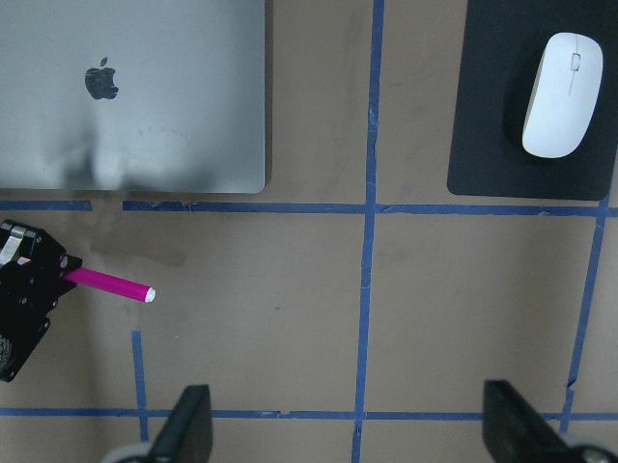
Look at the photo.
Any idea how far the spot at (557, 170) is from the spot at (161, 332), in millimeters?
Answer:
Looks like 445 millimeters.
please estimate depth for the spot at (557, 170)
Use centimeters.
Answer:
The spot at (557, 170) sits about 44.7 centimeters away.
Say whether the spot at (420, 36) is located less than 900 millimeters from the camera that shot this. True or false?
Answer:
True
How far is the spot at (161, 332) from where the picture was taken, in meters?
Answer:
That's 0.483 meters.
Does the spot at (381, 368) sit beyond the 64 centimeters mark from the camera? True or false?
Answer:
False
